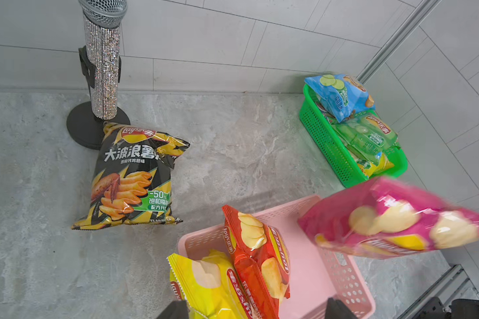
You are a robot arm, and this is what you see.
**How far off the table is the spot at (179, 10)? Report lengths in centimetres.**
Roughly 17.7 cm

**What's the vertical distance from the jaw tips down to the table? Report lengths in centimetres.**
Roughly 36.2 cm

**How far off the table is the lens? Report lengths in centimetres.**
Roughly 46.2 cm

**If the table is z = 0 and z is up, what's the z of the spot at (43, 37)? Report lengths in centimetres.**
Roughly 9.6 cm

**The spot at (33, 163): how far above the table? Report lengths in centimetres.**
Roughly 0.0 cm

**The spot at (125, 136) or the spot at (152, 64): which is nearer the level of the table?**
The spot at (152, 64)

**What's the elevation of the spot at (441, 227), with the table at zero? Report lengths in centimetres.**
Roughly 29.0 cm

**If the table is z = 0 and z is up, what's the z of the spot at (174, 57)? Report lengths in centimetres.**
Roughly 7.5 cm

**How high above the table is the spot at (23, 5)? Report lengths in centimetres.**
Roughly 14.6 cm

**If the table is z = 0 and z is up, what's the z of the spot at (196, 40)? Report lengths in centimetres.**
Roughly 12.5 cm

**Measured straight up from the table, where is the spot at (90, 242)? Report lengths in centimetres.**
Roughly 0.0 cm

